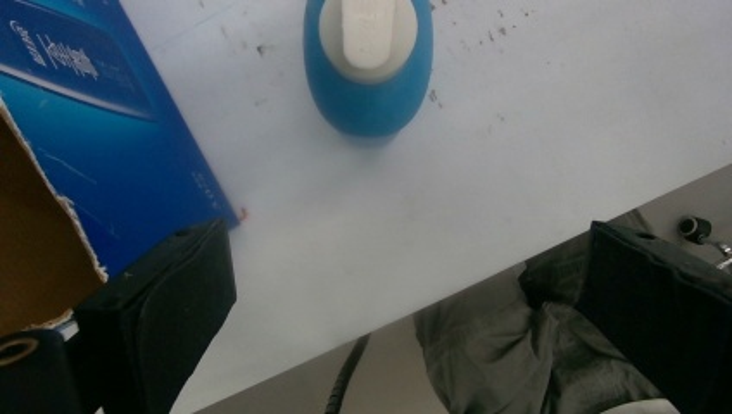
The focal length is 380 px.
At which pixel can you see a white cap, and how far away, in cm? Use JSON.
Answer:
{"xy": [366, 33], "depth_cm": 11.4}

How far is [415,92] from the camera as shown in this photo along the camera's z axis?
0.151 metres

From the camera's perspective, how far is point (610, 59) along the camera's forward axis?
0.304 meters

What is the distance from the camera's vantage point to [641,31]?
301 millimetres

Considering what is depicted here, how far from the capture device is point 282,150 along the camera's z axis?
1.033 feet

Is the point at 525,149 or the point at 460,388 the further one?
the point at 460,388

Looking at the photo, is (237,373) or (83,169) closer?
(83,169)

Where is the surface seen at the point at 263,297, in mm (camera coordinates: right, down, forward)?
(-92, 81, 335)

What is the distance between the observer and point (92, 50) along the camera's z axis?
0.226 metres

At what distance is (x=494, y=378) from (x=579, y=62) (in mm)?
345

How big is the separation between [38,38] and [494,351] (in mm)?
480

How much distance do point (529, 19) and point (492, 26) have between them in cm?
3.0

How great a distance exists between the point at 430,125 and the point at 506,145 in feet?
0.219

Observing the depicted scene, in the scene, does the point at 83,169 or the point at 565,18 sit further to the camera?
the point at 565,18

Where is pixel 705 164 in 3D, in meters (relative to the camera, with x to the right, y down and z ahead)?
(0.290, -0.037, 0.318)

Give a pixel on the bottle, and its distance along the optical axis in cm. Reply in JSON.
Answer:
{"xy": [366, 85], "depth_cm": 12.7}

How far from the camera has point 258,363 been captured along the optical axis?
13.58 inches

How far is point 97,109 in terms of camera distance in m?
0.206

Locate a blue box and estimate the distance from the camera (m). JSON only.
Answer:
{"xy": [95, 121], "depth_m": 0.200}

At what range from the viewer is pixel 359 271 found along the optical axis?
0.331 meters
